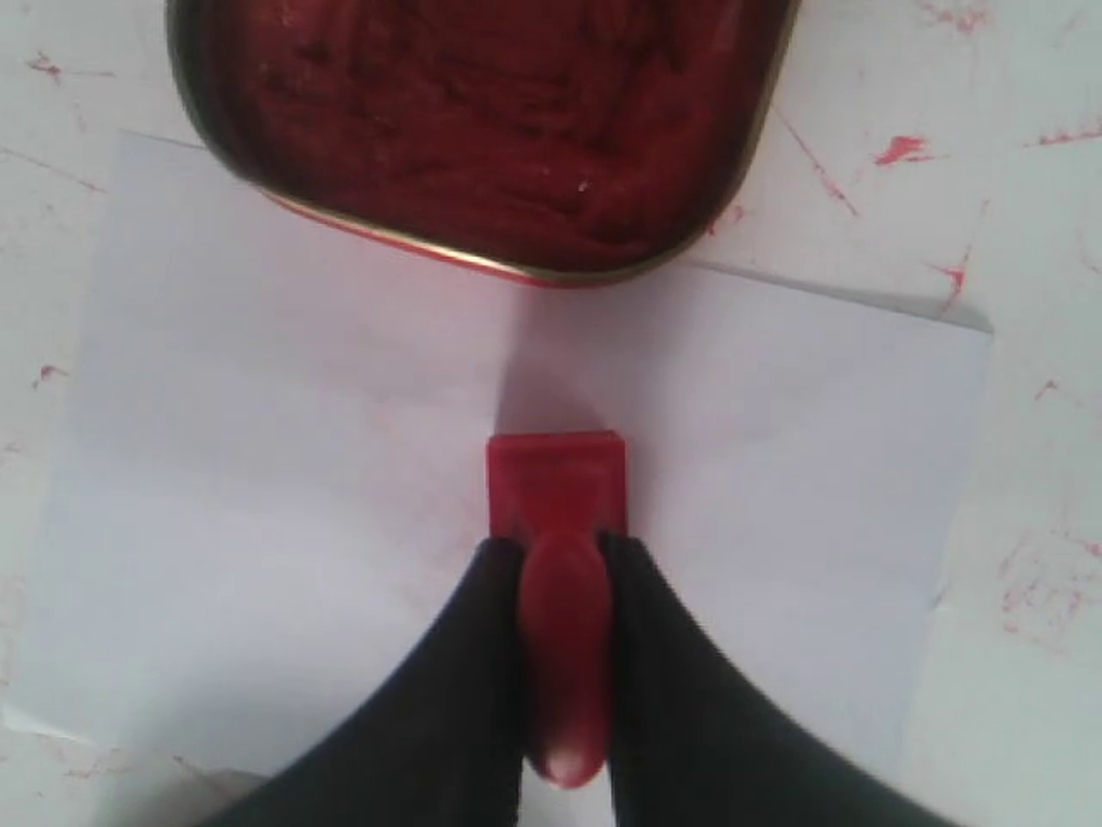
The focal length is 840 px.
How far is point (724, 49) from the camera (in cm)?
12.8
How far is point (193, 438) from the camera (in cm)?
14.2
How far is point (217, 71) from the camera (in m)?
0.126
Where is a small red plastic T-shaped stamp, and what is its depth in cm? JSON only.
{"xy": [557, 483], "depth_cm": 11.9}
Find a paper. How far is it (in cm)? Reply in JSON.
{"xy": [266, 516], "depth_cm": 14.4}
